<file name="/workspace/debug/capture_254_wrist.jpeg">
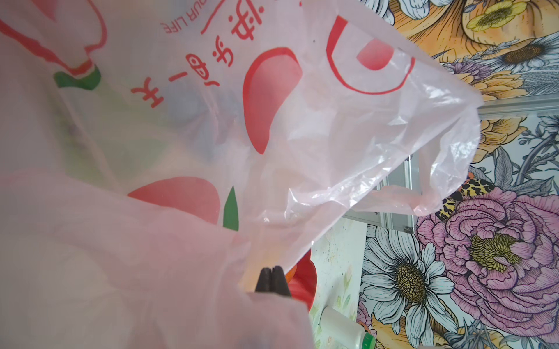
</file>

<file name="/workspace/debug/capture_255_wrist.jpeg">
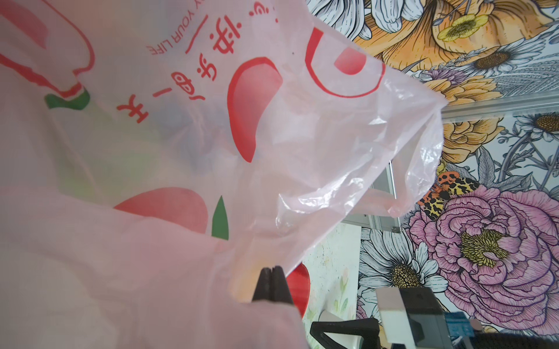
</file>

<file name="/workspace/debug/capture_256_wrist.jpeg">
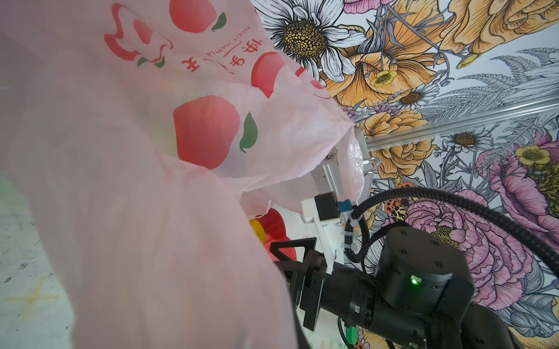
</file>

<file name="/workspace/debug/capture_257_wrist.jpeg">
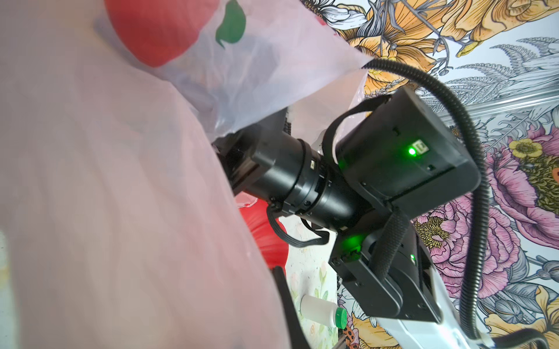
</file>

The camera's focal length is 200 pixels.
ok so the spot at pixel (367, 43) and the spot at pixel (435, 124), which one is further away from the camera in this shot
the spot at pixel (367, 43)
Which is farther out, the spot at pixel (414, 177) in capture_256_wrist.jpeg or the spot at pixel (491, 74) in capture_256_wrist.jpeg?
the spot at pixel (414, 177) in capture_256_wrist.jpeg
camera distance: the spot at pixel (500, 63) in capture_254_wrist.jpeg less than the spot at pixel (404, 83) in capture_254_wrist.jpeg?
no
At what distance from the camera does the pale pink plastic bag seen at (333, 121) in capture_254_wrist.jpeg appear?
13.4 cm
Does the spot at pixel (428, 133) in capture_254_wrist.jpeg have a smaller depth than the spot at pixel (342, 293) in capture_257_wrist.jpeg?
yes
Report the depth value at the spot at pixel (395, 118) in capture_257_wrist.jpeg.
11.3 cm
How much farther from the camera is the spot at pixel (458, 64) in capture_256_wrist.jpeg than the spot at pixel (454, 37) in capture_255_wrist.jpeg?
10.9 cm
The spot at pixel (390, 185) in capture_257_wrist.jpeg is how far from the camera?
13.0 cm
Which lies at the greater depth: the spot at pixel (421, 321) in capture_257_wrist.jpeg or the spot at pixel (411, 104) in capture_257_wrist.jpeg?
the spot at pixel (421, 321) in capture_257_wrist.jpeg
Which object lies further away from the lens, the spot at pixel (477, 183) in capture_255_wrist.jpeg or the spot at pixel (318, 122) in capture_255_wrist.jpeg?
the spot at pixel (477, 183) in capture_255_wrist.jpeg
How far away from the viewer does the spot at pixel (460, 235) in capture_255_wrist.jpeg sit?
57.7 cm
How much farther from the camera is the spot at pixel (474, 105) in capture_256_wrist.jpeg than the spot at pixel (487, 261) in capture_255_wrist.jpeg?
9.5 cm
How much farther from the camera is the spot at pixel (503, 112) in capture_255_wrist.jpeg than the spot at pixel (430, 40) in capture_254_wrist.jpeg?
15.9 cm
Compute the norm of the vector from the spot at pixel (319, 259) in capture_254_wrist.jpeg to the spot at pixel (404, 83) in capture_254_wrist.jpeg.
40.4 cm
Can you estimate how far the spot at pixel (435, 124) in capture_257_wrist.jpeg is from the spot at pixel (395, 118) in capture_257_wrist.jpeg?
2.0 cm
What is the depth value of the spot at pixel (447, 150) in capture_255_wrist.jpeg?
62.8 cm
